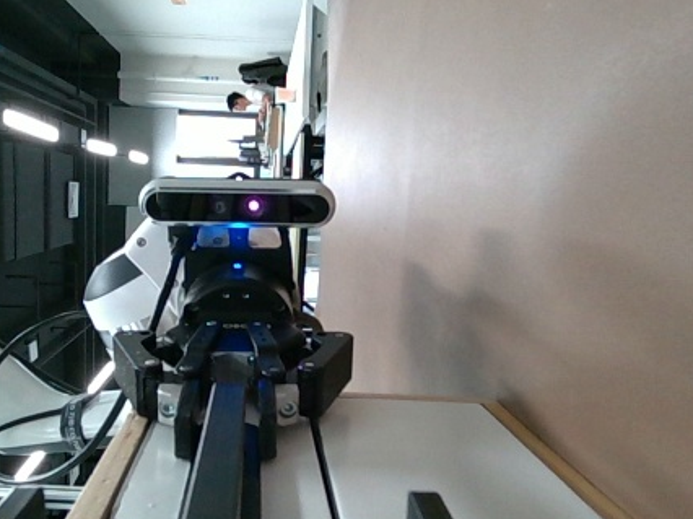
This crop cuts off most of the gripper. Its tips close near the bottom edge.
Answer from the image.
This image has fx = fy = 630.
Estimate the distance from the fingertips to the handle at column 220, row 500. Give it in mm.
3 millimeters
